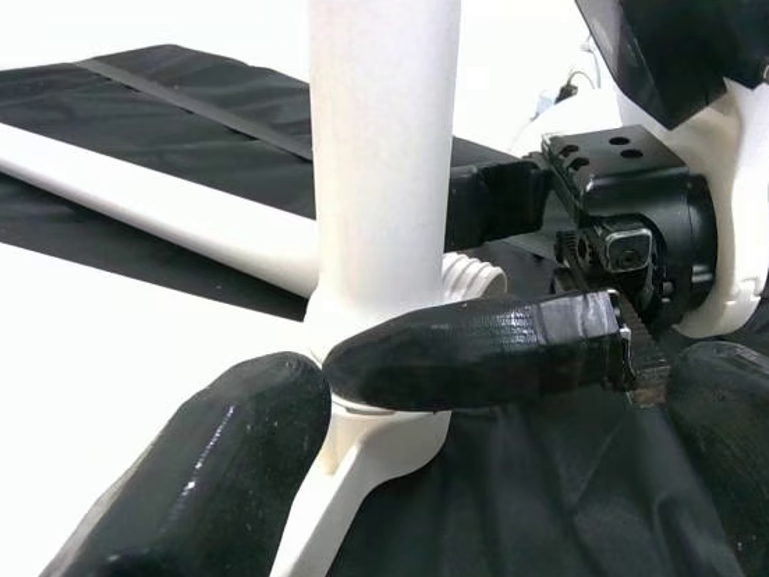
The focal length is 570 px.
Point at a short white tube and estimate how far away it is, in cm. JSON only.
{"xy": [383, 55], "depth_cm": 12.5}
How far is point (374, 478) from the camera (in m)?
0.173
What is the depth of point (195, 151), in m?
0.365
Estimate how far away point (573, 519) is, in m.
0.187
